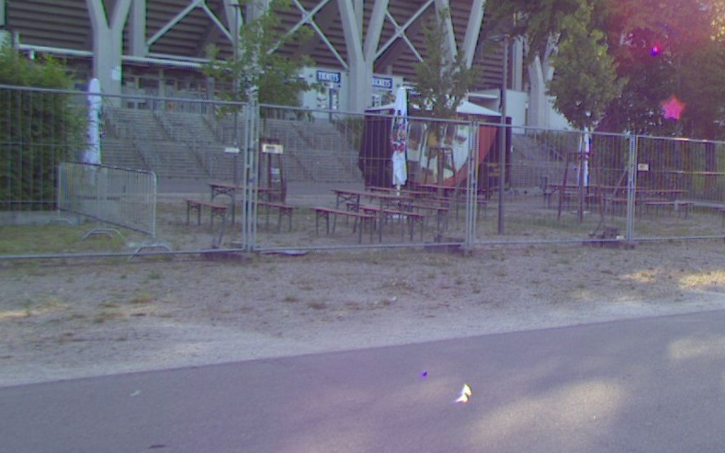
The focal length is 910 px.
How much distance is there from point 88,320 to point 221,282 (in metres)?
2.44

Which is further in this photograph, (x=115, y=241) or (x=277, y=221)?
(x=277, y=221)

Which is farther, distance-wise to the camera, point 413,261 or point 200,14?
point 200,14

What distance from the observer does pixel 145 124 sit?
4985cm

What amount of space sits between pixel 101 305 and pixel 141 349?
1760mm

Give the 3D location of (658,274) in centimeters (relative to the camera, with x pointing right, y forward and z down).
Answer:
(397, 1179, 63)

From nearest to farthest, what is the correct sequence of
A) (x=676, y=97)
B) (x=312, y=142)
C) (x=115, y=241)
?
(x=115, y=241) < (x=676, y=97) < (x=312, y=142)

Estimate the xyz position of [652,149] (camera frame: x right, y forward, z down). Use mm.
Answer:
(10786, 32660, -2770)

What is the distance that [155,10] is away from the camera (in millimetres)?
71305

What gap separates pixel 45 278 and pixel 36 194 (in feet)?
23.4

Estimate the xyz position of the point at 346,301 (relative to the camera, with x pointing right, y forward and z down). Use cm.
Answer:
(-12, 898, 70)

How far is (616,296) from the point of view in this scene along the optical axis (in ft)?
32.0

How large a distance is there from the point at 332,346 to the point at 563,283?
4459 mm

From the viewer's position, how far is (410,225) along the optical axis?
18.3 metres

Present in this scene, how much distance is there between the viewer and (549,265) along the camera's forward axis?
12.3 meters

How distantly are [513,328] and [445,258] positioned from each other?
4704 mm

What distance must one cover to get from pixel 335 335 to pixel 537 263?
19.1 ft

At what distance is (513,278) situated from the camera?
10973 millimetres

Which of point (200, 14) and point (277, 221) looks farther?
point (200, 14)

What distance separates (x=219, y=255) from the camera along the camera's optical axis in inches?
486

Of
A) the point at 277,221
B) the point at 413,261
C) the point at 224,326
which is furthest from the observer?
the point at 277,221

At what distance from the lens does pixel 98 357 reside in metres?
6.53

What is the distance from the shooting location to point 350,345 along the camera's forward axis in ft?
22.8
